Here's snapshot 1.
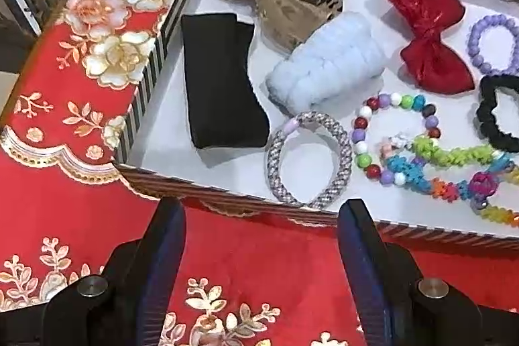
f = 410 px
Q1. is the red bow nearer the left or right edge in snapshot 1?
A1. right

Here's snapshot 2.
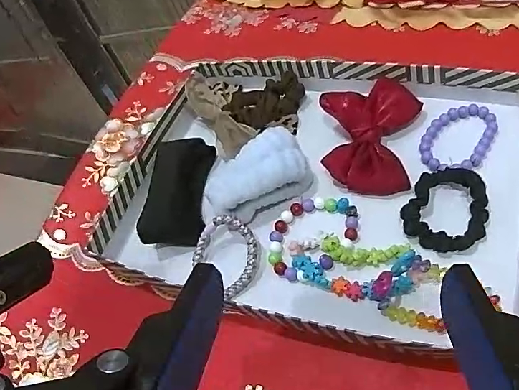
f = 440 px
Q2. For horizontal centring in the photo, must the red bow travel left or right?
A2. left

